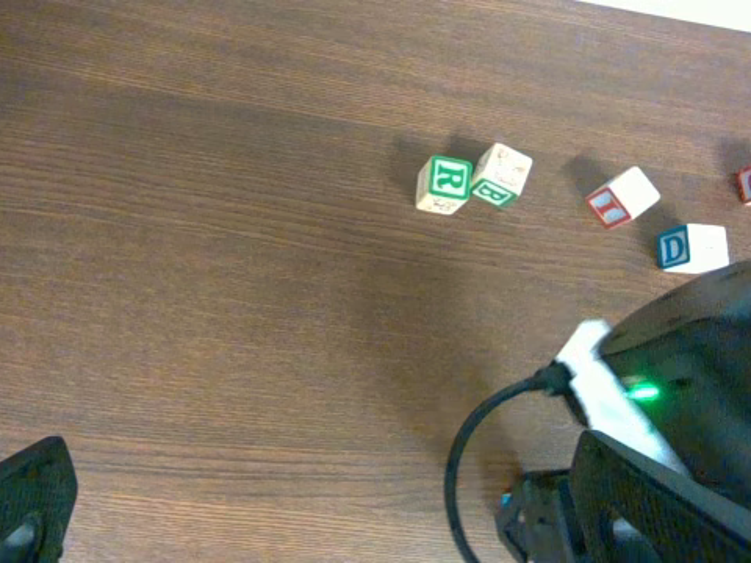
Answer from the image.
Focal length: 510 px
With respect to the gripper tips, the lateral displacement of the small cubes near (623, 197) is two hundred eighteen millimetres to the right.
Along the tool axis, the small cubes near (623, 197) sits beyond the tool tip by two hundred eighty-nine millimetres.
